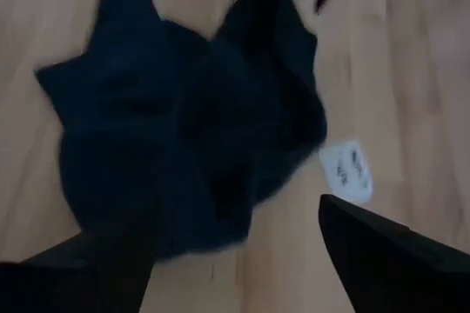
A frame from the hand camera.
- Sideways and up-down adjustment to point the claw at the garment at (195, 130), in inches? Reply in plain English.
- Jog 1.2 inches left and 0.0 inches up.
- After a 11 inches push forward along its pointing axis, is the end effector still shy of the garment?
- no
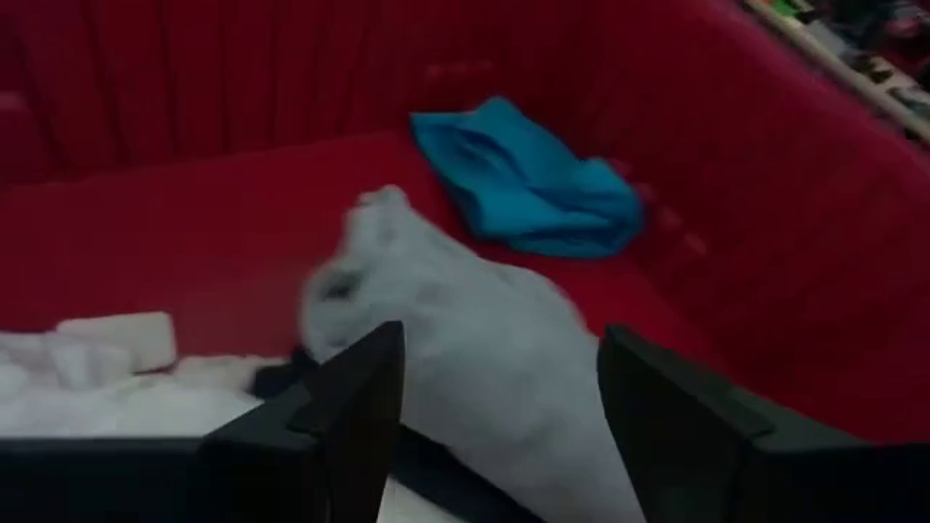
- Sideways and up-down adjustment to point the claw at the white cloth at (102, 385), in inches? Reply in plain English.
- Jog 6.2 inches left and 2.1 inches down.
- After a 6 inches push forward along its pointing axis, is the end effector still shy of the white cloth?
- no
